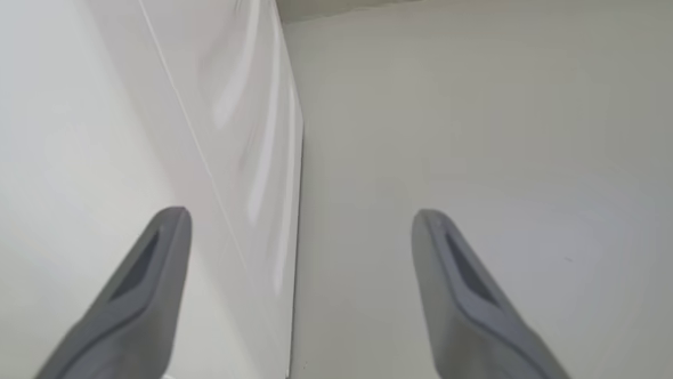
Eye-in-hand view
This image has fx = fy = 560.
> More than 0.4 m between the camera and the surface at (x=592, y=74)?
yes
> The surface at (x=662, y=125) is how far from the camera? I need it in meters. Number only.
0.680
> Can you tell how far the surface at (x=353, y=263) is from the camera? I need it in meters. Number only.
0.601
